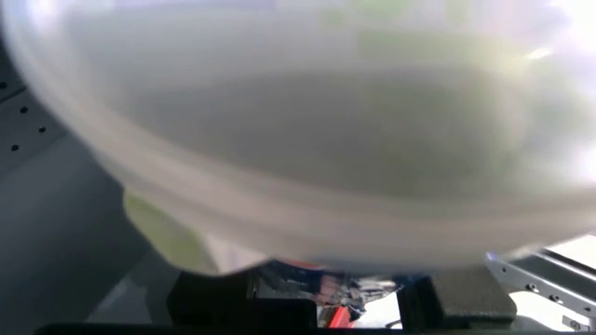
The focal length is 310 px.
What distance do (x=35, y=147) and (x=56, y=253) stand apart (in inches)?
4.10

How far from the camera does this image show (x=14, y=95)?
0.227m

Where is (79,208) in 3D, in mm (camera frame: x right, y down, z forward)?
(-170, 28, 233)

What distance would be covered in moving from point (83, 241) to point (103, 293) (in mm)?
45

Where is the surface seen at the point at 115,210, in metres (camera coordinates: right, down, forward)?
(-0.143, 0.030, 0.236)

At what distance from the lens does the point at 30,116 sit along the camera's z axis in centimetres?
24.3

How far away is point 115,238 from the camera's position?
224mm

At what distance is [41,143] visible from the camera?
0.847 ft

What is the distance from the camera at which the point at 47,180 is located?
0.799 feet

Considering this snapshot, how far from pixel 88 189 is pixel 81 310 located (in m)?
0.095

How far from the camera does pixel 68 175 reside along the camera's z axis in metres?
0.248

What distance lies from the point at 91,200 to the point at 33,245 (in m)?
0.046

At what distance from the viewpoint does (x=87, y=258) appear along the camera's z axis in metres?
0.213

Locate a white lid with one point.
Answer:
(307,130)

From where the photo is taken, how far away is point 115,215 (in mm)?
234
